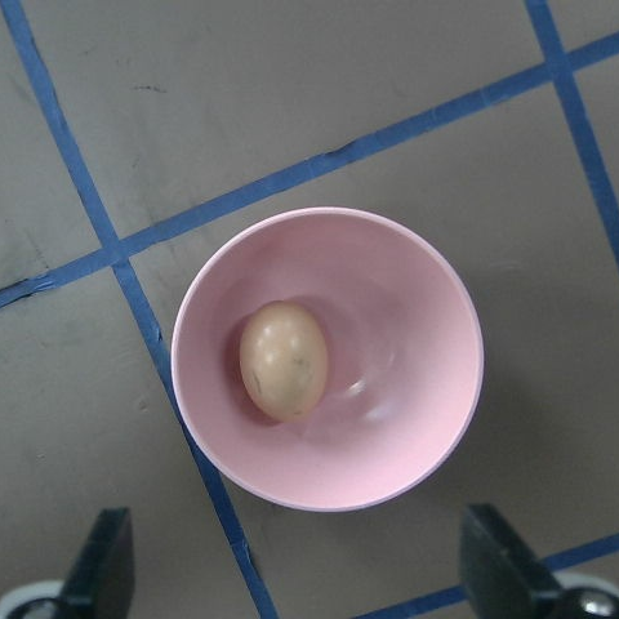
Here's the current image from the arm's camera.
1. If the hand keeps moving straight where it points, how far until the fingertips are level with the egg seen at (284,353)? Round it.
12 centimeters
2. Sighting down the gripper, is the egg seen at (284,353) within 1 centimeter of that line?
No
